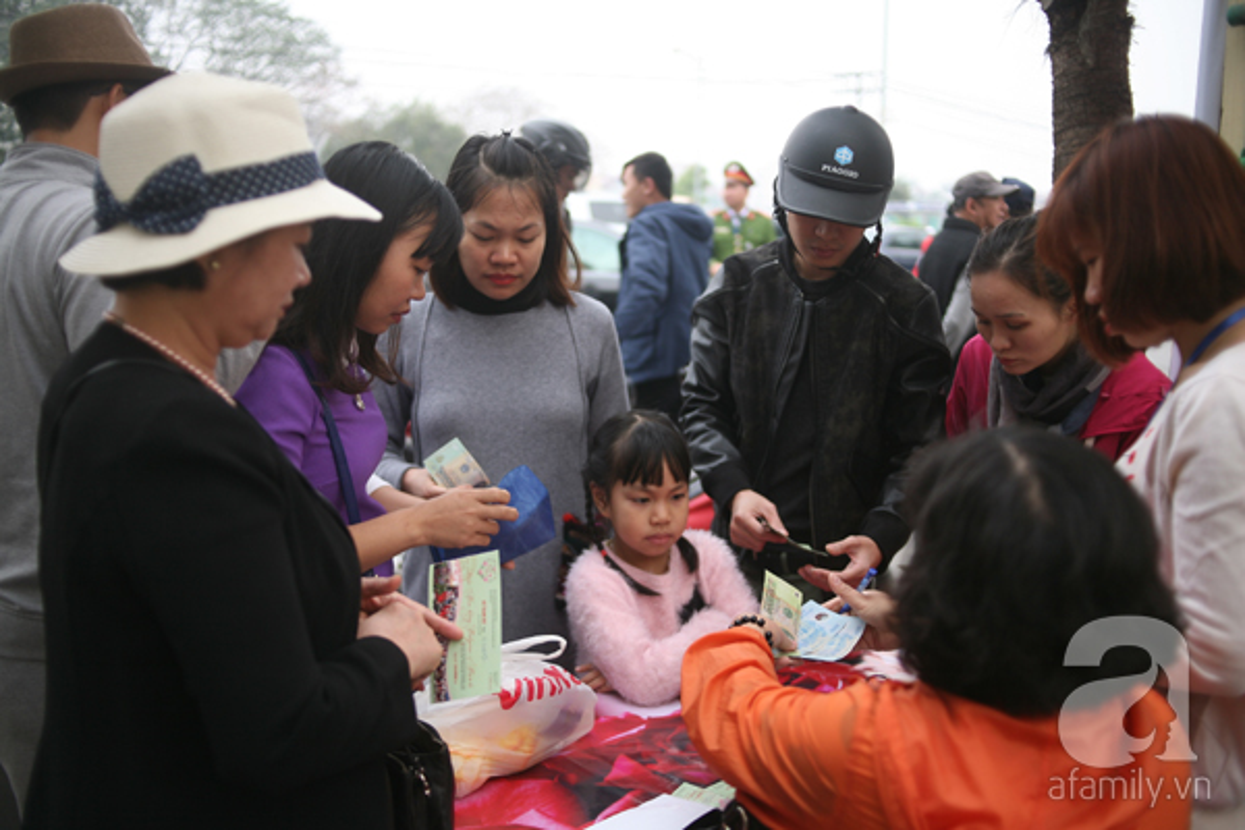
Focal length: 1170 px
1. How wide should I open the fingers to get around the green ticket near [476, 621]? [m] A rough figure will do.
0.1m
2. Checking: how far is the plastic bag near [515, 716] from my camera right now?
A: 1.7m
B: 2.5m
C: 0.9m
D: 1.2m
A
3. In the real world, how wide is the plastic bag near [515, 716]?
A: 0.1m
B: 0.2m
B
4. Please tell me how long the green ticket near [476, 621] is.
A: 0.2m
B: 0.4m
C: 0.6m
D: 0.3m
A
